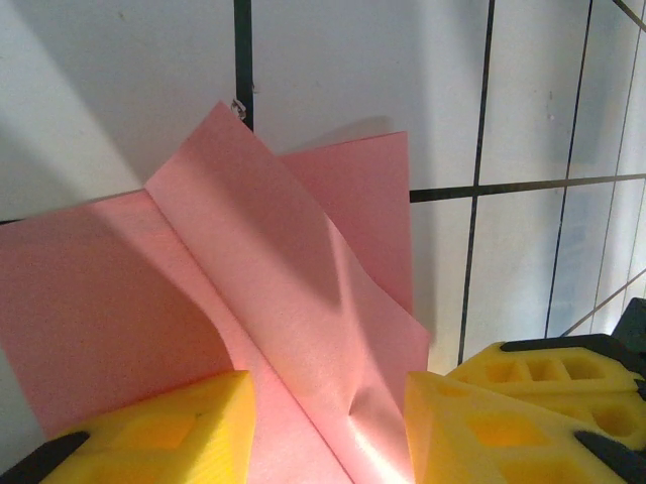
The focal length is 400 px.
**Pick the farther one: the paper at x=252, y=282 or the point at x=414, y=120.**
the point at x=414, y=120

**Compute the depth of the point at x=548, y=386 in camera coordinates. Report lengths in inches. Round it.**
around 5 in

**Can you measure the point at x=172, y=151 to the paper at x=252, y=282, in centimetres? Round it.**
around 3 cm

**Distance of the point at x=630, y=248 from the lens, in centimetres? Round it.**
around 35 cm

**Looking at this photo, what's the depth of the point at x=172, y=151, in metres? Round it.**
around 0.07 m

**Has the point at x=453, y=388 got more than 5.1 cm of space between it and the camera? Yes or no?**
yes

